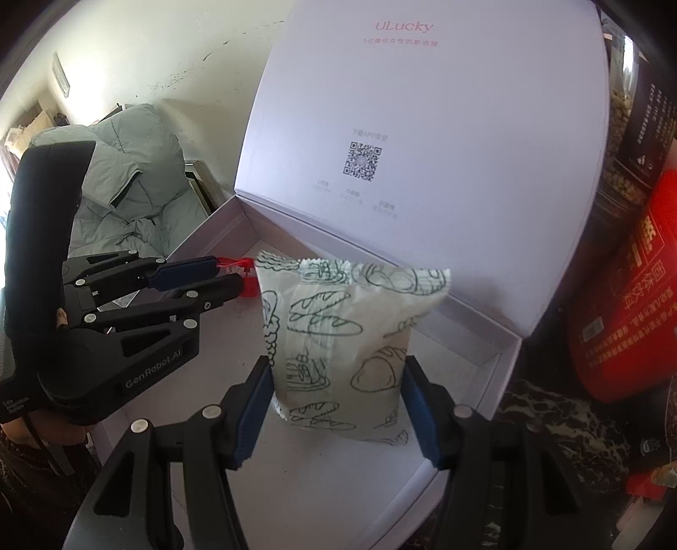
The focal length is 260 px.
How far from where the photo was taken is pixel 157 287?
5.67 inches

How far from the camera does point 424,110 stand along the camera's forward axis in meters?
0.095

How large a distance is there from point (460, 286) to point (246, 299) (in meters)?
0.159

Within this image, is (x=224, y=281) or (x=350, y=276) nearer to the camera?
(x=350, y=276)

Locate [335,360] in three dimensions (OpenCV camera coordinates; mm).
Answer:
(0, 26, 96)

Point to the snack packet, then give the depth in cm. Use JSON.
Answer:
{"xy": [343, 339], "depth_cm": 9.4}

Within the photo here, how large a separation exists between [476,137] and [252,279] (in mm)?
164

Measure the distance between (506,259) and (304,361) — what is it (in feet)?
0.314

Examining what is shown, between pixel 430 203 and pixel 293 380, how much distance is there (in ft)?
0.322

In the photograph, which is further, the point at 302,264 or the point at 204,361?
the point at 204,361

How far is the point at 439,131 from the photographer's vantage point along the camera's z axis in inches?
3.75

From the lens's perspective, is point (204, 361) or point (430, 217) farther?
point (204, 361)

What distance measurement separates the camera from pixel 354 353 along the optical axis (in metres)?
0.095

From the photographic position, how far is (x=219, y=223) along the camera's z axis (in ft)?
0.630

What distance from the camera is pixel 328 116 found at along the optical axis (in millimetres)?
125

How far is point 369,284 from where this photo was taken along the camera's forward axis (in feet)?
0.322

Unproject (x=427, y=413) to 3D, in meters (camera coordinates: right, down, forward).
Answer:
(0.030, 0.039, 0.074)

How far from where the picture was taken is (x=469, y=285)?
0.361 ft
